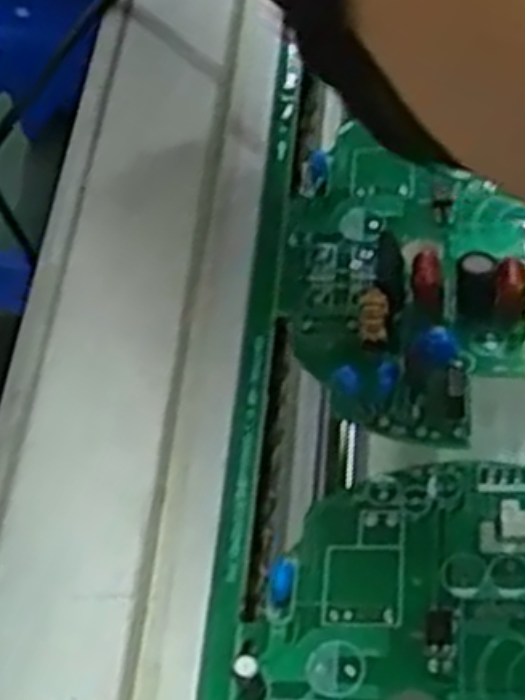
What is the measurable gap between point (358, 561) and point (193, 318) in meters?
0.06

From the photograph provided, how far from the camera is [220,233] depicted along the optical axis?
0.25 m

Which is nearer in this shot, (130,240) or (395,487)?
(395,487)

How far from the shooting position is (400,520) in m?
0.21

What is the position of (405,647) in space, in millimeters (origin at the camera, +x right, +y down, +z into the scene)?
(25, 53, 200)

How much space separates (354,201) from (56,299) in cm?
7.1

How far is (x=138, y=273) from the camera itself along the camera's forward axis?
0.25 m

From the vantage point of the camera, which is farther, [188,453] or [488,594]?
[188,453]

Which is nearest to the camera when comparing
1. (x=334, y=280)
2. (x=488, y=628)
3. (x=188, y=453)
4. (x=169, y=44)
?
(x=488, y=628)

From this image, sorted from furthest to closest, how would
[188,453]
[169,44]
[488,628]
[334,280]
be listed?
[169,44]
[334,280]
[188,453]
[488,628]

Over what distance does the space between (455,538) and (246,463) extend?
45mm

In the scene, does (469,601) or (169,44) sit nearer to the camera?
(469,601)

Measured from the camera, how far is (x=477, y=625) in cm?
20.0

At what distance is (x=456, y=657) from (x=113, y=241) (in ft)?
0.39

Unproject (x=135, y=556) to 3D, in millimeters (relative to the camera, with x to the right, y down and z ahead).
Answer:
(-23, 38, 210)

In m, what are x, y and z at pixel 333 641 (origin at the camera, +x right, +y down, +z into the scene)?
(0.013, 0.052, 0.203)

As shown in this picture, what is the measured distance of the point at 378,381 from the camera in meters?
0.23

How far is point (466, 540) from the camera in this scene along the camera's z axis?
0.694 feet

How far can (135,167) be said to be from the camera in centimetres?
26.8

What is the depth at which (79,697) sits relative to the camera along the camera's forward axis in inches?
7.56

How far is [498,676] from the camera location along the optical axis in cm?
19.4

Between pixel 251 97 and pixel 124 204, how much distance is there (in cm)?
4.5
